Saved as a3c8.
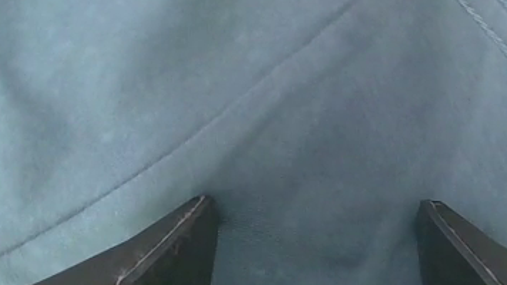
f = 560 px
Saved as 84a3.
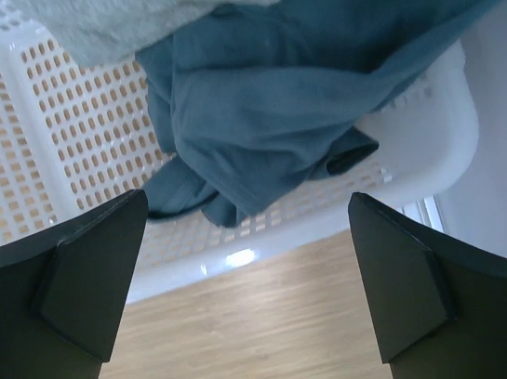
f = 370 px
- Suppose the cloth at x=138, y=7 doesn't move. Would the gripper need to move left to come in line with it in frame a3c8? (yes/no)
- Yes
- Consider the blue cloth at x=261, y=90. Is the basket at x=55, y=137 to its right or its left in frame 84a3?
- Left
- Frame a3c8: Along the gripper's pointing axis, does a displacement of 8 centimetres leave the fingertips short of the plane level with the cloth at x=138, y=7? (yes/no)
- No
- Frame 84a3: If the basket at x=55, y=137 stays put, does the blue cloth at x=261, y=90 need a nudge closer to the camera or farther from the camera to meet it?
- Farther
